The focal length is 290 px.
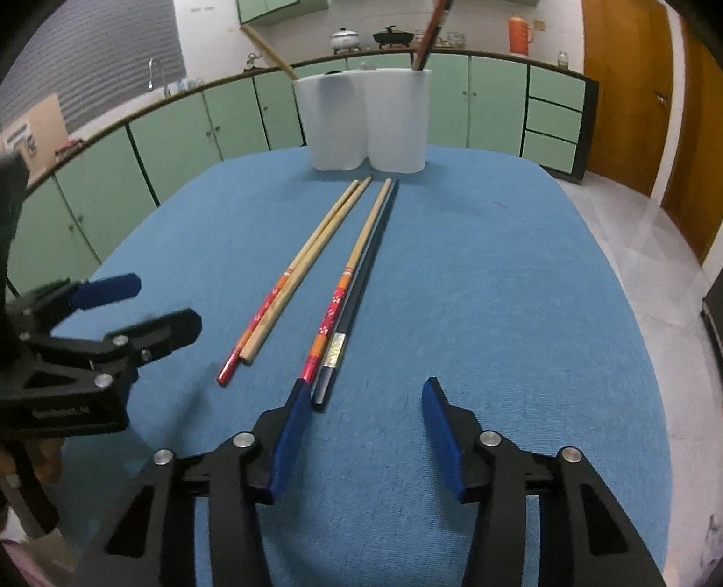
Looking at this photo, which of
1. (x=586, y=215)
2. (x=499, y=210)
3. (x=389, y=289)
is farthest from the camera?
(x=586, y=215)

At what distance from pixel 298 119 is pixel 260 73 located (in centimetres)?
56.1

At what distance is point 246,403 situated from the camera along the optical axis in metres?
0.127

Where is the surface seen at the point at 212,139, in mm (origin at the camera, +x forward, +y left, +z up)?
(1330, 863, 906)

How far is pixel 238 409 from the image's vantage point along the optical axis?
12.4 cm

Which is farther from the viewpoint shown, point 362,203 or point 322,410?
point 362,203

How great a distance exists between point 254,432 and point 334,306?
91mm

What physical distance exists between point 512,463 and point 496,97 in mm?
1971

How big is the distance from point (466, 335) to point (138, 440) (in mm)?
194

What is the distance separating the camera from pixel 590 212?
3.898ft

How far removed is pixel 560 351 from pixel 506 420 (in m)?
0.054

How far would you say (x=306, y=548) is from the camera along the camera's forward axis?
0.076m

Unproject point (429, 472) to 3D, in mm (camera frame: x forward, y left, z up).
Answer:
(96, -27, -71)

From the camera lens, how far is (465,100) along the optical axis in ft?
4.730

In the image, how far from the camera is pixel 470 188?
265 mm

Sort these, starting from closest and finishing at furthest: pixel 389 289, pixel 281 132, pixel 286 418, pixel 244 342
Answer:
pixel 286 418, pixel 244 342, pixel 389 289, pixel 281 132

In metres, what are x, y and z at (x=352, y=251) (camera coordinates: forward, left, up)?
(0.197, 0.006, 0.029)

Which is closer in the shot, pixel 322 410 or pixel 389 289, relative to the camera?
pixel 322 410

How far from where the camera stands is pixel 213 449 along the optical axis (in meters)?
0.109

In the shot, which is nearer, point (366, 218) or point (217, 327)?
point (217, 327)

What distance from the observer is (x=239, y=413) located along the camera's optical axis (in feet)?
0.402

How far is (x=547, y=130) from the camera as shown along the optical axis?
1.314 metres

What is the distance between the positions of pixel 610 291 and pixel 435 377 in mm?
154
